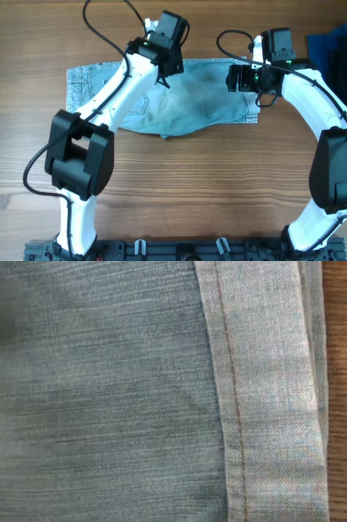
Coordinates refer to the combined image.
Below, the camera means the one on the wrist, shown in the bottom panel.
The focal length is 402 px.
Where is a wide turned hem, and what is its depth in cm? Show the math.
Position in the image: (254, 331)
Edges: (214, 362), (309, 346)
Apparent size = √((309 − 214)² + (362 − 346)²) = 96 px
Actual size ≈ 3.5 cm
Distance from the camera = focal length × actual size ÷ apparent size = 402 × 3.5 ÷ 96 = 14.7 cm
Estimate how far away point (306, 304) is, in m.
0.146
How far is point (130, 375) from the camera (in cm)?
16.3
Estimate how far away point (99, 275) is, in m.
0.164
